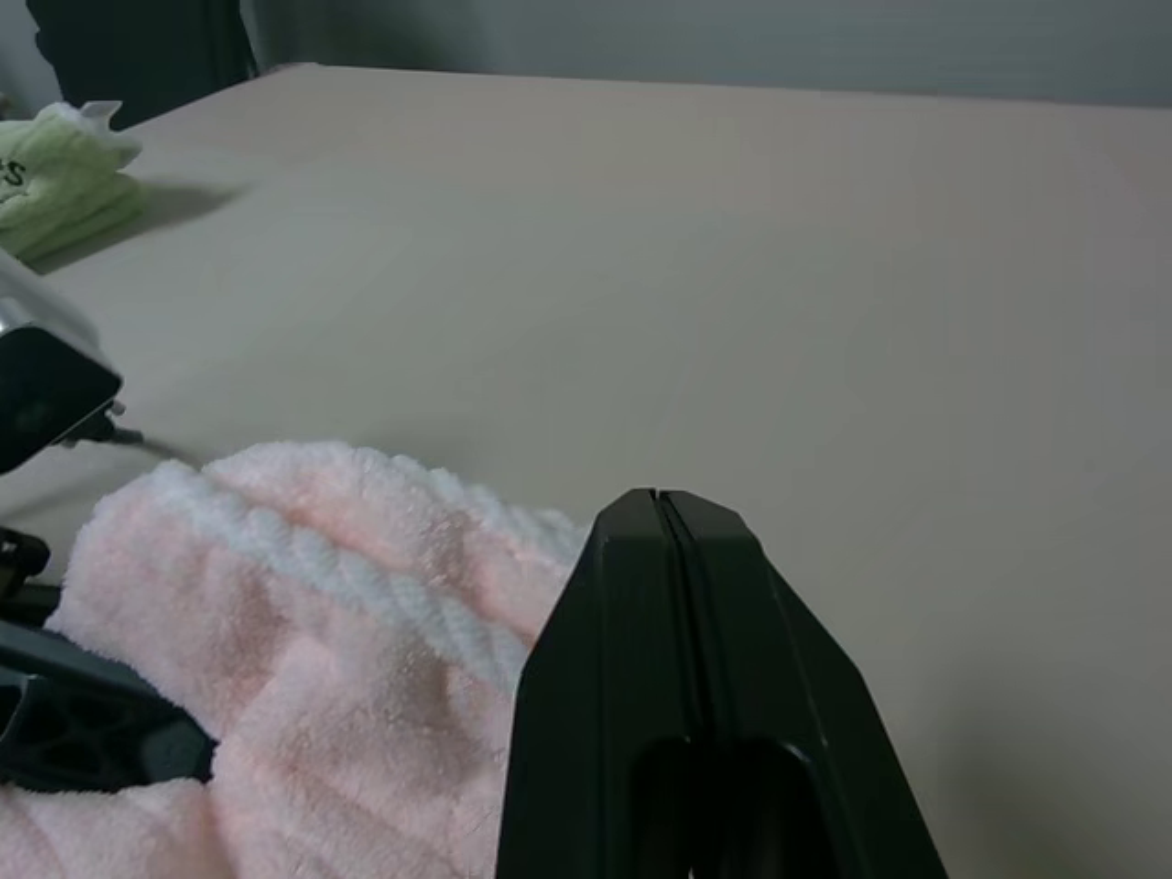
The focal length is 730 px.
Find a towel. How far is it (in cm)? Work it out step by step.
Location: (63, 187)
Endpoints: (67, 104), (73, 242)
Size in the image = sqrt((73 - 67)^2 + (242 - 104)^2) = 138 px
True size ≈ 7.8 cm
Distance from the camera = focal length * true size / size in the image = 730 * 7.8 / 138 = 41.3 cm
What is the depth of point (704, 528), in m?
0.08
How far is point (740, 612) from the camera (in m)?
0.07
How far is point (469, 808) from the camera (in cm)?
10.0
